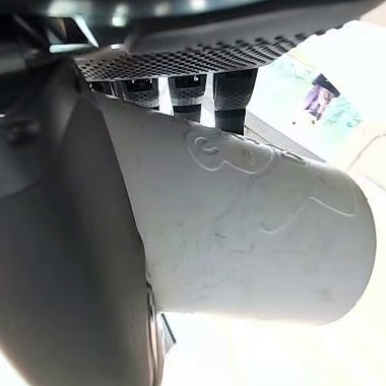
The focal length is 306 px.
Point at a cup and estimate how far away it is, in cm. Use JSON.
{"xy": [253, 231], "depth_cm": 7.7}
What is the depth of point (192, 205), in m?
0.075
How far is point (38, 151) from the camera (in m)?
0.048
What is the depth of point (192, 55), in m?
0.072
